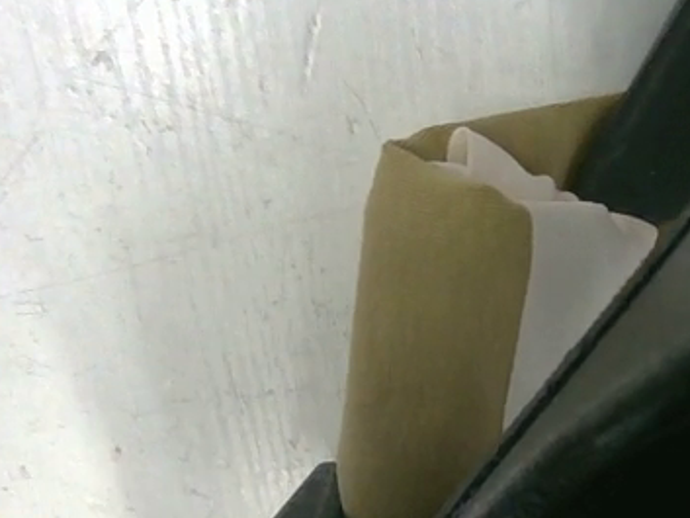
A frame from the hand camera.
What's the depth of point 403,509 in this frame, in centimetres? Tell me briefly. 10.8 cm, roughly.
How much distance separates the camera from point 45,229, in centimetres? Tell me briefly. It's about 14.5 cm away.
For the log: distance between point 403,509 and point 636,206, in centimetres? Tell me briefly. About 5.6 cm apart.
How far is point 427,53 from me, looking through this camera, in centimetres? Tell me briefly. I'd estimate 13.0 cm.
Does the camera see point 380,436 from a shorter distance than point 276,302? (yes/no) Yes.
